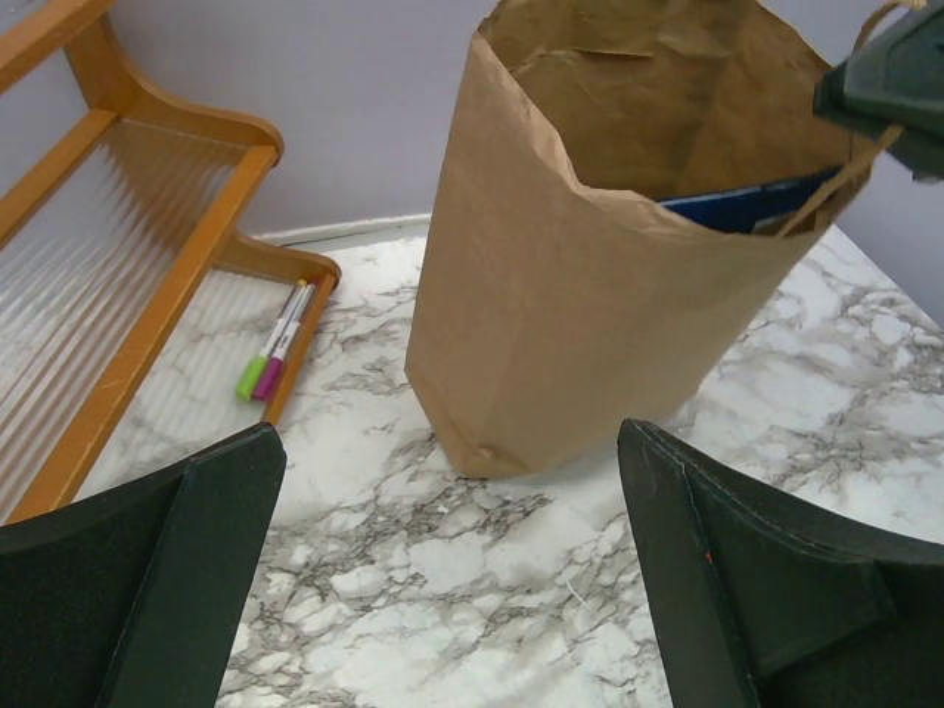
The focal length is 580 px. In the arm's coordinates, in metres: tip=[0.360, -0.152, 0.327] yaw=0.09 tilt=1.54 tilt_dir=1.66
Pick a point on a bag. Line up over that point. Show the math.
Bag: pixel (578, 309)
Where the gripper would land: (399, 666)
Error right in the image ≈ 0.070 m
Error up in the image ≈ 0.119 m
Image right, in the arm's axes = (cos(yaw), sin(yaw)) = (cos(0.09), sin(0.09)) = (0.996, 0.090)
Image up, in the arm's axes = (-sin(yaw), cos(yaw)) = (-0.090, 0.996)
Move = error right · image right + error up · image up = 0.070 · (0.996, 0.090) + 0.119 · (-0.090, 0.996) = (0.059, 0.125) m
New position = tip + move = (0.360, -0.152) + (0.059, 0.125) = (0.419, -0.027) m
Length of the move = √(0.059² + 0.125²) = 0.138 m
Already lined up (within 0.02 m)? 0.138 ≥ 0.02, so no
